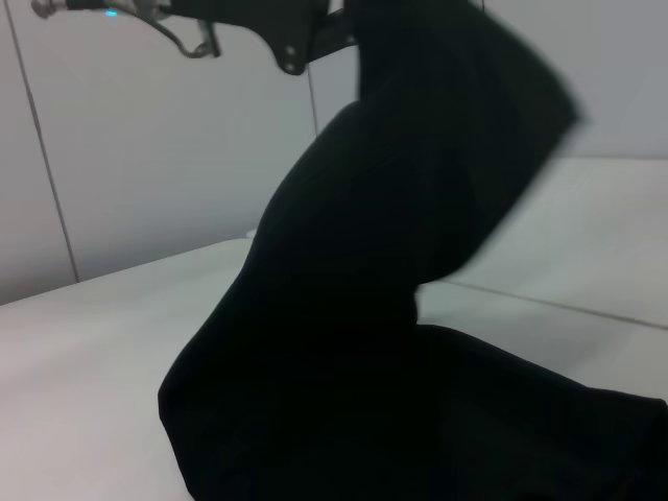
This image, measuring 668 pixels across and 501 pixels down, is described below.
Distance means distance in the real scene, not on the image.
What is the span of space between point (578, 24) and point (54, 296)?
35.10 inches

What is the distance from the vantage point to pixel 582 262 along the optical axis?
1.979ft

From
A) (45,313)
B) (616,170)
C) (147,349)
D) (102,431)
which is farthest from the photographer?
(616,170)

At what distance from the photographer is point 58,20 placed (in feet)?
2.495

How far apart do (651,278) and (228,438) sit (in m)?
0.382

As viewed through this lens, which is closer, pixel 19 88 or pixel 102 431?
pixel 102 431

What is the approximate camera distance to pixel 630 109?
102.6cm

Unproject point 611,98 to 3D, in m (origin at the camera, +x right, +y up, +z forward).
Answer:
(0.442, 0.250, 1.044)

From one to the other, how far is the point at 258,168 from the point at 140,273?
26.5 cm

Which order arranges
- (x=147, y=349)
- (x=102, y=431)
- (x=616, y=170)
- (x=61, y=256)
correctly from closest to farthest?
(x=102, y=431) → (x=147, y=349) → (x=61, y=256) → (x=616, y=170)

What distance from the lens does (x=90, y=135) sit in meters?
0.801

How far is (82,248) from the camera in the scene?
815mm

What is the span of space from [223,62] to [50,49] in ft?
0.735

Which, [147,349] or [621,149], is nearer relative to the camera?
[147,349]

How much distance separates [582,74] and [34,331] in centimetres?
91.1

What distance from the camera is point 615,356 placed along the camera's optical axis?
0.420 metres

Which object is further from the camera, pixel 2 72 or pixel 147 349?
pixel 2 72

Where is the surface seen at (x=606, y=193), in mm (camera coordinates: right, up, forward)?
(357, 77, 853)

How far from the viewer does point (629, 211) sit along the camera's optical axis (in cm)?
75.4

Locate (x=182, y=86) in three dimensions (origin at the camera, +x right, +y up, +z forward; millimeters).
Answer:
(-214, 224, 859)

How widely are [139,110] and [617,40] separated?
73.8 centimetres

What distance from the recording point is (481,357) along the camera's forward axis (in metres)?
0.419

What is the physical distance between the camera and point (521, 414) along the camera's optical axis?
14.00 inches
